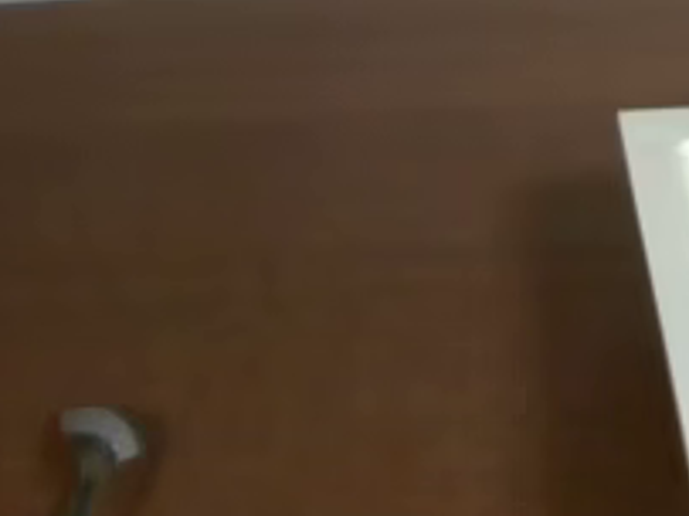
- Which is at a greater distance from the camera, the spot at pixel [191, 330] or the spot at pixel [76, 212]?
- Farther: the spot at pixel [76, 212]
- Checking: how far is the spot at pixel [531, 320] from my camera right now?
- Its depth is about 37.0 centimetres.
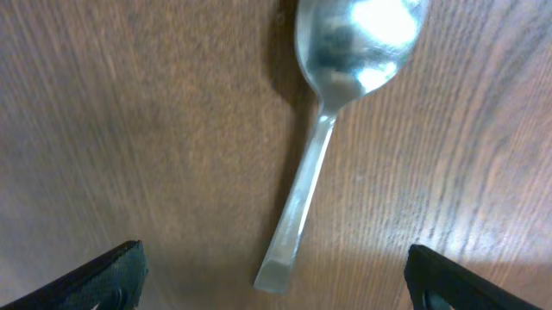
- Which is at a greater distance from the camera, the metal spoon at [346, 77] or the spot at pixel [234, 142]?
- Farther: the spot at pixel [234, 142]
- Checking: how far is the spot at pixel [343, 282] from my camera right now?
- Its depth is about 16.7 centimetres.
